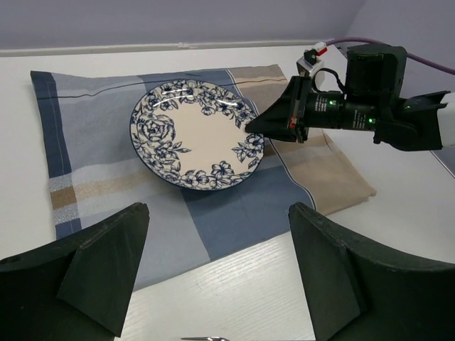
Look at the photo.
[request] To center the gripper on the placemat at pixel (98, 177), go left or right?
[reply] Left, I think.
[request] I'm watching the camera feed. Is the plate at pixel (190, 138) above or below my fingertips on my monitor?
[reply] In the photo, the plate at pixel (190, 138) is above the fingertips.
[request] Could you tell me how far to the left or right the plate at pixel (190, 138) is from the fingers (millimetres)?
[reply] 57 millimetres to the left, roughly.
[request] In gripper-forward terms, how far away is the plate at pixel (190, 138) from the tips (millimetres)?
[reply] Approximately 248 millimetres.
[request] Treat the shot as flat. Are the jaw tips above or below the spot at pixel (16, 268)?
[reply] The jaw tips appear above the spot at pixel (16, 268) in the shot.
